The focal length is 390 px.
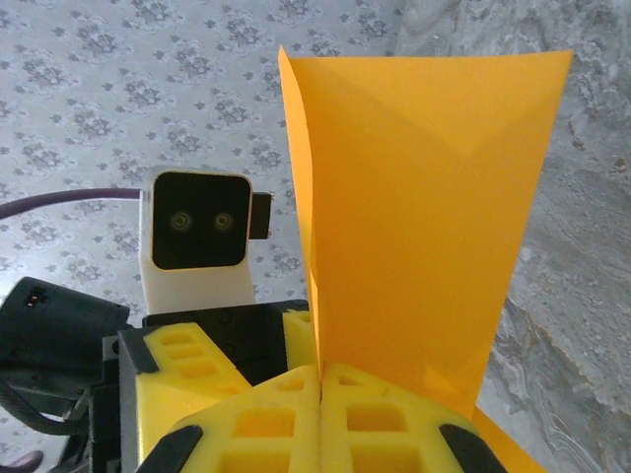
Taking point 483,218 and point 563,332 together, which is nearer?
point 483,218

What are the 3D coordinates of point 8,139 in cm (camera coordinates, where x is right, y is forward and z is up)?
(-43.2, 53.4, 13.7)

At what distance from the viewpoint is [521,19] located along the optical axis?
0.32 m

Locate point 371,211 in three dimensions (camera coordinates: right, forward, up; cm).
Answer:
(1.2, 8.6, 0.6)

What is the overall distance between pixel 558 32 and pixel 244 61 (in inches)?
16.66

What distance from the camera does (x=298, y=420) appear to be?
0.216 ft

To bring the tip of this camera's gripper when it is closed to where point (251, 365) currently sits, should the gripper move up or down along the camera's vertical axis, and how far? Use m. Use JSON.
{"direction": "down", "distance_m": 0.020}

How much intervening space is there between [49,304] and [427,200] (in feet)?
0.67

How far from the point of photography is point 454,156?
0.272 feet

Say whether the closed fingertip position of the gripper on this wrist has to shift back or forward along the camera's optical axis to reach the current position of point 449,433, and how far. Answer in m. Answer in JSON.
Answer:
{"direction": "back", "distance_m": 0.033}

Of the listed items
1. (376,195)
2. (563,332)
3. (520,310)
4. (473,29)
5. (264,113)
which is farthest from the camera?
(264,113)

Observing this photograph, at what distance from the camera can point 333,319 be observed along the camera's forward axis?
0.297ft

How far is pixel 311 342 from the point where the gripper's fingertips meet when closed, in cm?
4.3

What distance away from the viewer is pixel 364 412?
71 mm

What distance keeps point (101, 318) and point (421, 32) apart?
0.49 metres

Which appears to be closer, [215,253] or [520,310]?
[215,253]

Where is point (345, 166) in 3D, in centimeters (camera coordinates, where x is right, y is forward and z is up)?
(0.6, 8.3, 1.5)

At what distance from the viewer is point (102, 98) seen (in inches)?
21.51

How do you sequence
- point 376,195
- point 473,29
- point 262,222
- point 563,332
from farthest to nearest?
point 473,29 > point 563,332 > point 262,222 > point 376,195

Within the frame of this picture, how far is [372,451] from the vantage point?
5.8 centimetres

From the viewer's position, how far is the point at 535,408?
0.26 meters

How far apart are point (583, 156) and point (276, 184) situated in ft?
1.48

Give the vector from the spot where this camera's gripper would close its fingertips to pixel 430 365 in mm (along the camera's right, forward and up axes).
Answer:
(27, 1, 4)

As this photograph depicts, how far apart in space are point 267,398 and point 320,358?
17 mm

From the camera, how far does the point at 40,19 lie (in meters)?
0.51

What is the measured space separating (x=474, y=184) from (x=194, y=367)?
8.6 cm

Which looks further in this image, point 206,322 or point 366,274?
point 206,322
